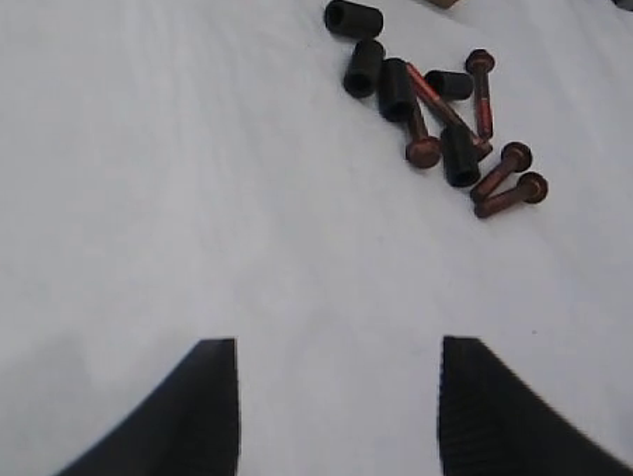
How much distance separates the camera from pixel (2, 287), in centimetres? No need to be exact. 20 cm
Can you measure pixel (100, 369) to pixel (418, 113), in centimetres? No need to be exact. 24 cm
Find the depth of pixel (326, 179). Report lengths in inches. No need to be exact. 13 in
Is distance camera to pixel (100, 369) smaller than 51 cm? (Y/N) Y
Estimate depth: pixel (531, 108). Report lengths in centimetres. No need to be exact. 52 cm
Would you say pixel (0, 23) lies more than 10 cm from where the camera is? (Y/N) Y
